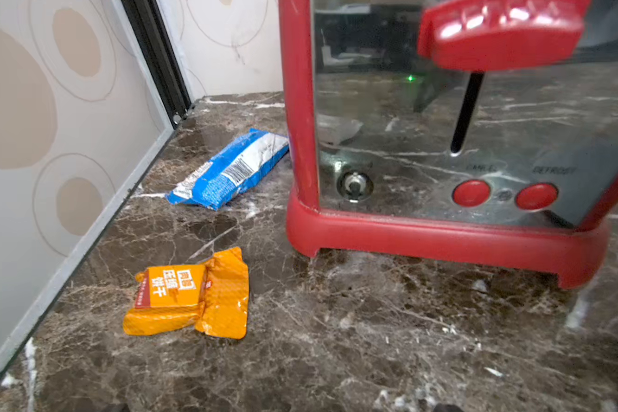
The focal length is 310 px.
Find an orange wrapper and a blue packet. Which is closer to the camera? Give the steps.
Orange wrapper: at (186, 294), depth ≈ 19.7 cm
Blue packet: at (232, 172), depth ≈ 27.1 cm
Depths: 19.7 < 27.1
Answer: orange wrapper
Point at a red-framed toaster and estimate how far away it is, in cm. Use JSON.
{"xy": [489, 95], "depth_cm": 12.4}
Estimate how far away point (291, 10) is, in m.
0.126
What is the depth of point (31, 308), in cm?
28.6
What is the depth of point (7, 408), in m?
0.186
